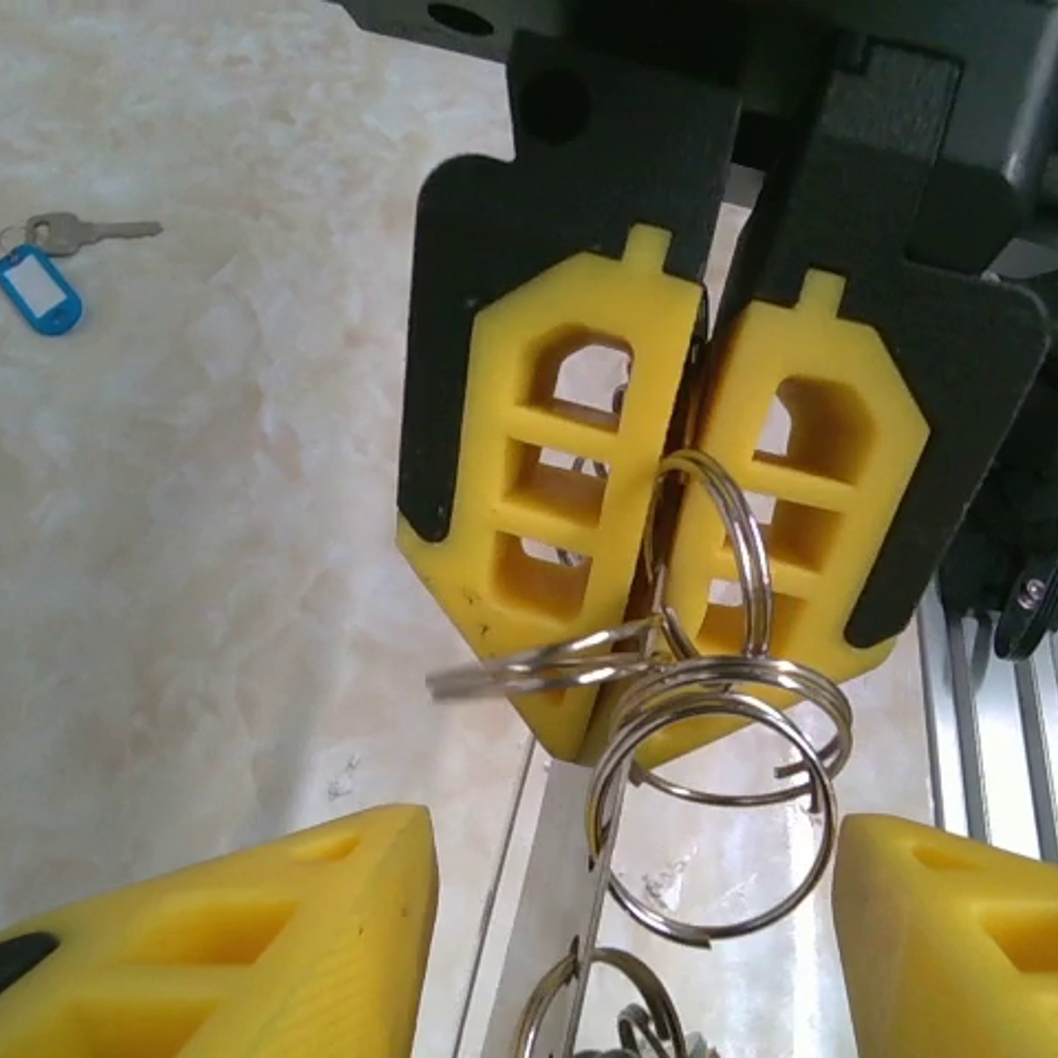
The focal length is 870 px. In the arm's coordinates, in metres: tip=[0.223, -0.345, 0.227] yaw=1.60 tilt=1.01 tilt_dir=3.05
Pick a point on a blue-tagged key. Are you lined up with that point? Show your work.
Blue-tagged key: pixel (40, 276)
Going straight down, the gripper lands at: (510, 986)
Offset right in the picture: about -0.218 m
Offset up in the picture: about 0.256 m
Picture right, in the arm's axes = (cos(yaw), sin(yaw)) = (cos(1.60), sin(1.60)) = (-0.029, 1.000)
Picture up, in the arm's axes = (-sin(yaw), cos(yaw)) = (-1.000, -0.029)
Move = offset right * picture right + offset up * picture up = -0.218 * (-0.029, 1.000) + 0.256 * (-1.000, -0.029) = (-0.250, -0.225) m
Target = tip + move = (0.223, -0.345) + (-0.250, -0.225) = (-0.027, -0.570) m
Length of the move = sqrt((-0.250)^2 + (-0.225)^2) = 0.336 m
Lined up (within 0.02 m)? 0.336 >= 0.02, so no
